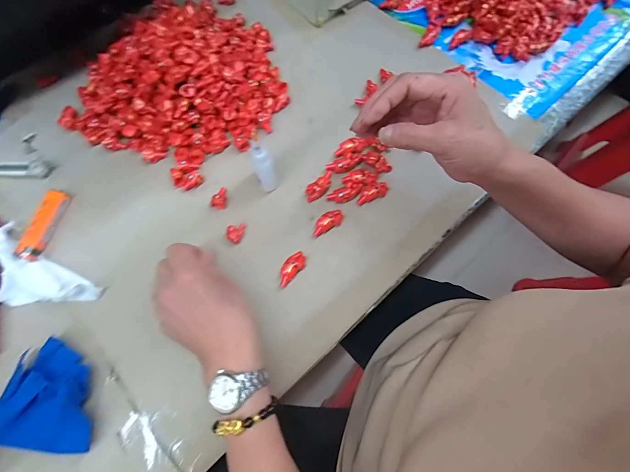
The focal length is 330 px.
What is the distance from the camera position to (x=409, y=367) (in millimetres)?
344

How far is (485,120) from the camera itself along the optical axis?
0.26 metres

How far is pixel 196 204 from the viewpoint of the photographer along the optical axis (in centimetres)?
38.1

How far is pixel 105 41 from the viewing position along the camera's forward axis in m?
0.45

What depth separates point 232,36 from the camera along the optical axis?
17.80 inches

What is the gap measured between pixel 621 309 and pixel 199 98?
17.11 inches

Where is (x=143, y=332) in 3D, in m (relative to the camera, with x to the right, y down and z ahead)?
(-0.179, 0.101, 0.338)

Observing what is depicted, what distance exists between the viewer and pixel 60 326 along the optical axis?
1.088ft

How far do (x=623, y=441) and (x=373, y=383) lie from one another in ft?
0.86

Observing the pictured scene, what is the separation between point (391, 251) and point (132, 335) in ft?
0.94

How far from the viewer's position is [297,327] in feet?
1.12

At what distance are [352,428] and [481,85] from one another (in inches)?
18.37

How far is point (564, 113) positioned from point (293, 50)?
1.277 feet

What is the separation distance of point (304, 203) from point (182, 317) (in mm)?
180

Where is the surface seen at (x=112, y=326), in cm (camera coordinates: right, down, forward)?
(-20.9, 9.4, 33.5)

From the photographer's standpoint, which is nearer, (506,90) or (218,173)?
(218,173)

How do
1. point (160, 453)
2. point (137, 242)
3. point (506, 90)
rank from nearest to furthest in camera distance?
1. point (160, 453)
2. point (137, 242)
3. point (506, 90)

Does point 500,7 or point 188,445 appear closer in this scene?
point 188,445

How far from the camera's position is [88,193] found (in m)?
0.38

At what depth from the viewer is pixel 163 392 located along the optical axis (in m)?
0.32

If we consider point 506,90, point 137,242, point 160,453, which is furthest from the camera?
point 506,90

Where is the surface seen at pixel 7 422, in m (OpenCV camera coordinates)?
(-0.274, 0.166, 0.289)
